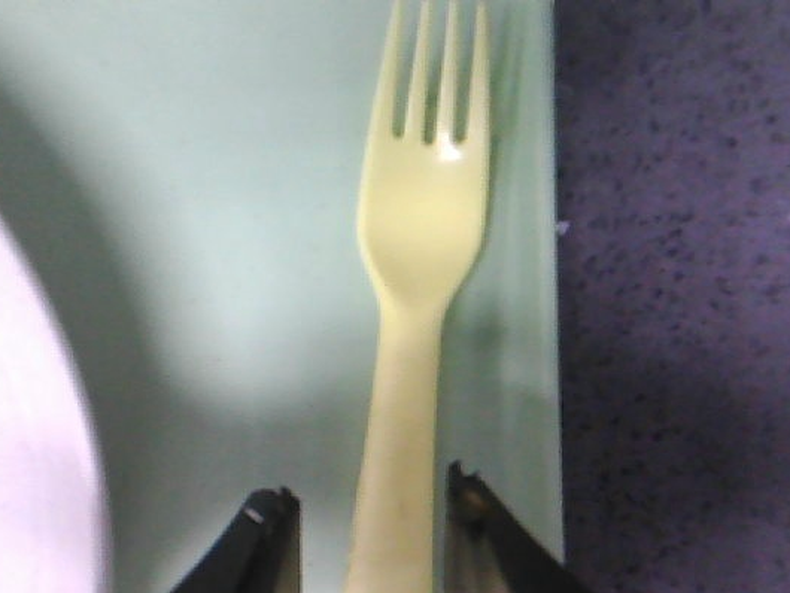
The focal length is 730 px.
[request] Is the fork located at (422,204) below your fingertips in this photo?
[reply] no
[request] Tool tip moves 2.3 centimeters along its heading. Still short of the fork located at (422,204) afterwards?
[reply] yes
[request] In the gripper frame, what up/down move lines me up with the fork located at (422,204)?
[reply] up by 4.5 centimeters
